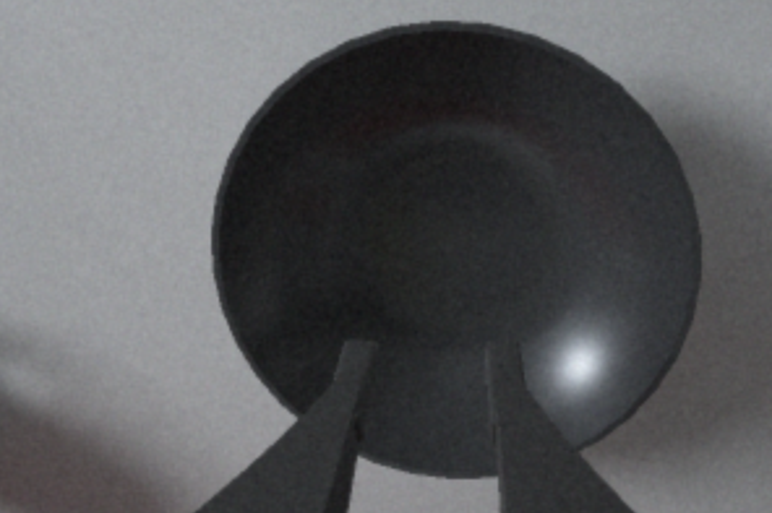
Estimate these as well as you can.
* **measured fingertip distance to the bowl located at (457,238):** 3.1 inches
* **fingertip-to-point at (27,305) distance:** 9.3 inches
